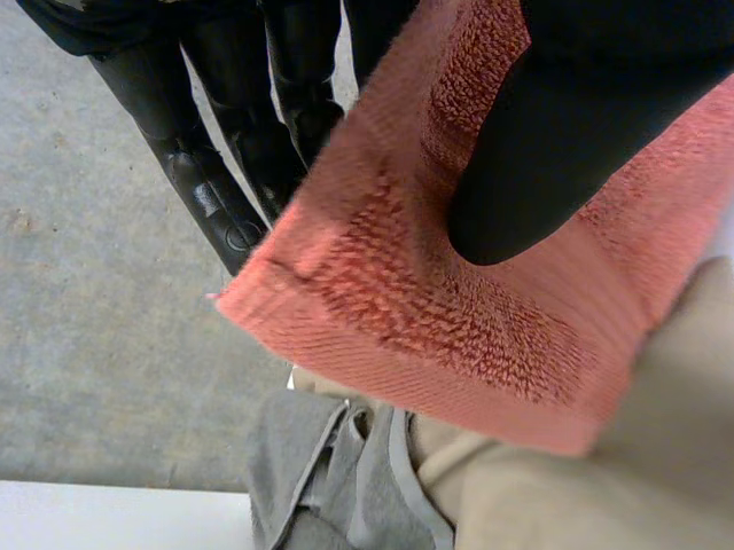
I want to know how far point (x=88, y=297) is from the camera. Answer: About 59.6 centimeters
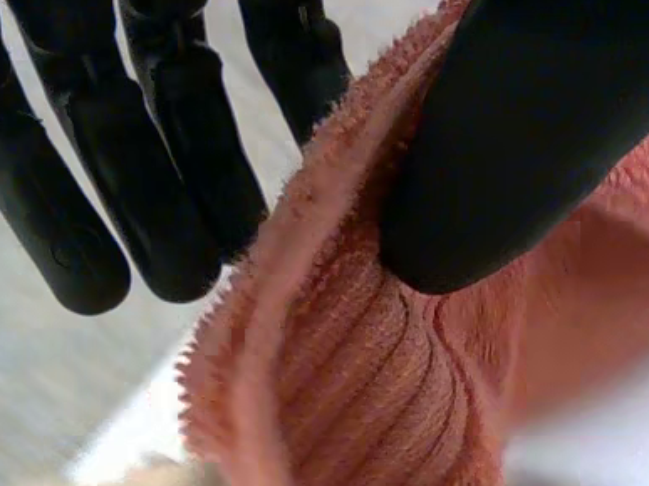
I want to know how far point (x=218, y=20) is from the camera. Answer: About 56.8 centimeters
